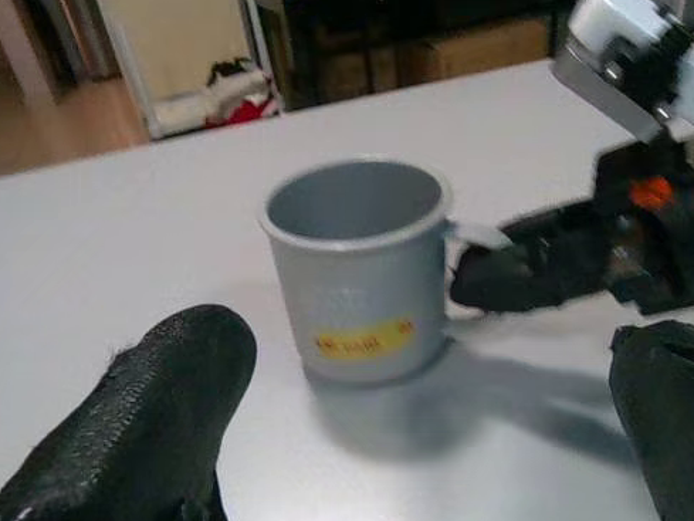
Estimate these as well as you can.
So how far away from us is the spot at pixel (681, 413) in this picture? A rough figure will do. Reply in plain English.
It's about 76 millimetres away.
What is the depth value of the spot at pixel (555, 244)? A rough figure will do. Reply in plain English.
Around 228 millimetres.
How much farther into the scene does the spot at pixel (297, 308) lie than the spot at pixel (616, 10)? A rough figure will do. Reply in plain English.
That's about 94 millimetres.
